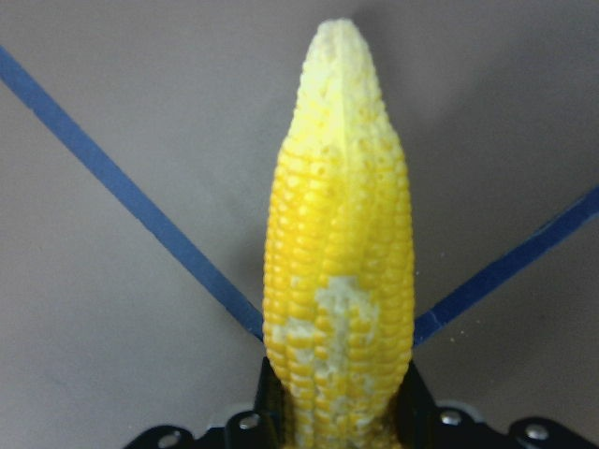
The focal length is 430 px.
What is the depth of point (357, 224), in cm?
11.6
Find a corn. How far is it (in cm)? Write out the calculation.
Location: (340, 257)
Opposite edges: (267, 234), (411, 234)
Size in pixels = 411 − 267 = 144 px
Real size ≈ 4.2 cm
Distance = focal length × real size ÷ size in pixels = 430 × 4.2 ÷ 144 = 12.5 cm
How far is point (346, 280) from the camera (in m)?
0.12
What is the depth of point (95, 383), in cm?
19.7
